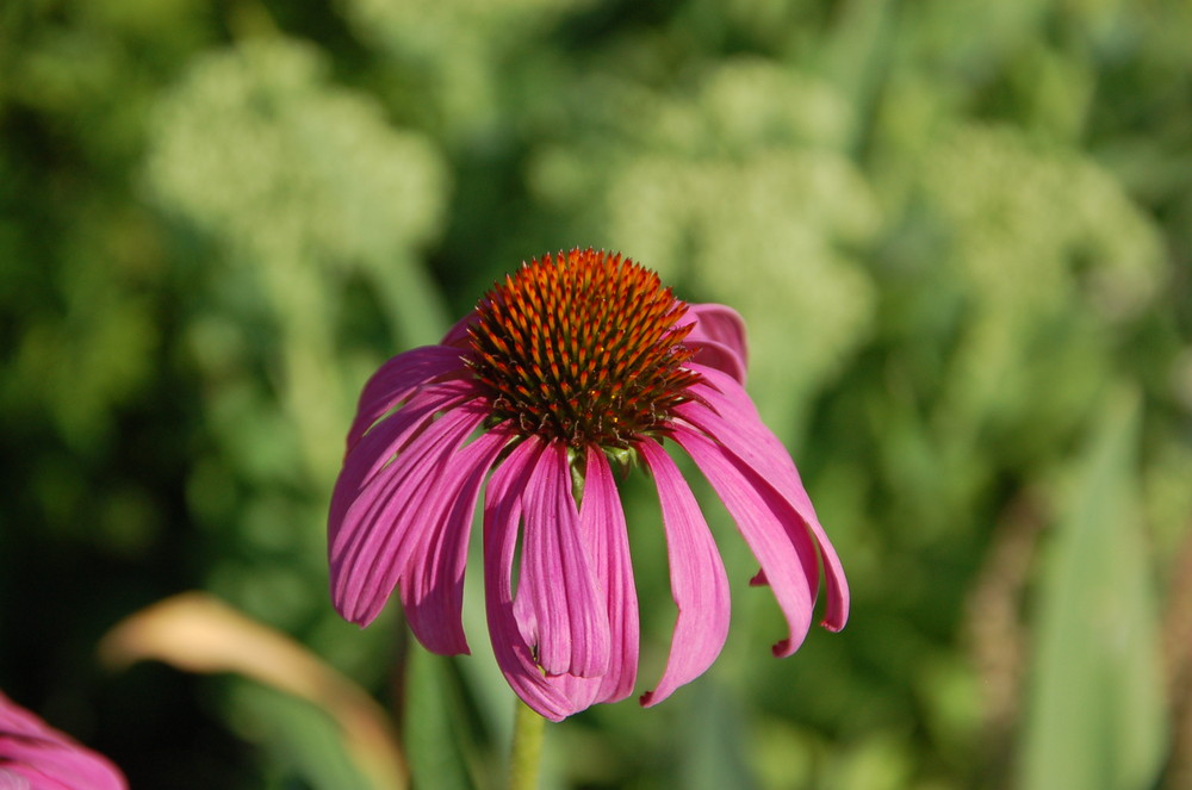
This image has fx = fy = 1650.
How far away from the viewer does the drooping petal near x=501, y=584 sit in cm? Roughly is fine.
Approx. 22cm.
Identify the one closer to the camera: pixel x=569, y=639 or pixel x=585, y=273.
Pixel x=569, y=639.
Need depth of the echinacea flower near x=560, y=489 from the camera. Use cm. Roughly is fine.
Approx. 23cm.
How far apart are the drooping petal near x=501, y=584 and the echinacea flower near x=560, y=489 in real space, point to point in cm? Roughly is fine.
Approx. 2cm.
How far from the camera would you say pixel x=402, y=539 is in cm? Roughly is fine.
Approx. 23cm.
Range to pixel x=433, y=476 in cm? Roughly is fine.
Approx. 23cm.
